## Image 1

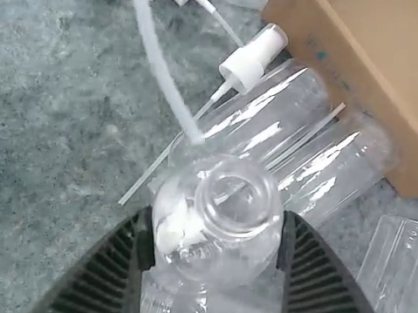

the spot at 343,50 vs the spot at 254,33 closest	The spot at 343,50.
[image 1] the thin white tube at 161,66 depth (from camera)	0.243 m.
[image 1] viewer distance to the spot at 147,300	0.218 m.
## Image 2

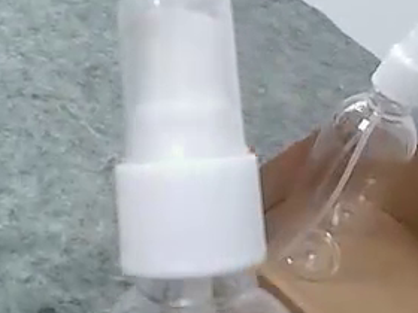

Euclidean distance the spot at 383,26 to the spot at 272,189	0.229 m.
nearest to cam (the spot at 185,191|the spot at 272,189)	The spot at 185,191.
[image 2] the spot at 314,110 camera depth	0.444 m.
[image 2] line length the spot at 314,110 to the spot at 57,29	0.174 m.
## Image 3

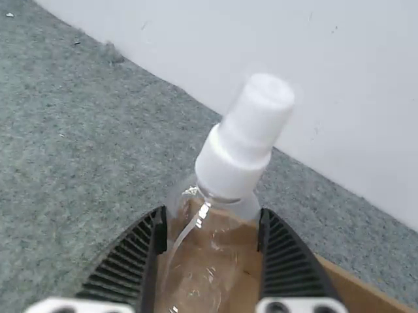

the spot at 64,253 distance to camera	0.248 m.
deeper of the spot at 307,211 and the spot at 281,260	The spot at 307,211.
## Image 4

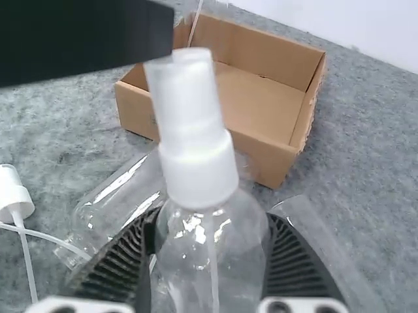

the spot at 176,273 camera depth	0.106 m.
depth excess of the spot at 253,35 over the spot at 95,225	0.112 m.
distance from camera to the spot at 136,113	0.260 m.
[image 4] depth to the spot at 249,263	0.102 m.
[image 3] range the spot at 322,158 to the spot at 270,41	0.165 m.
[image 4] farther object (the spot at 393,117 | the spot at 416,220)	The spot at 393,117.
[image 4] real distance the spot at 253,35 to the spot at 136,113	0.168 m.
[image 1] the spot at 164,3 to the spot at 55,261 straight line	0.165 m.
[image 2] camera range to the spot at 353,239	0.356 m.
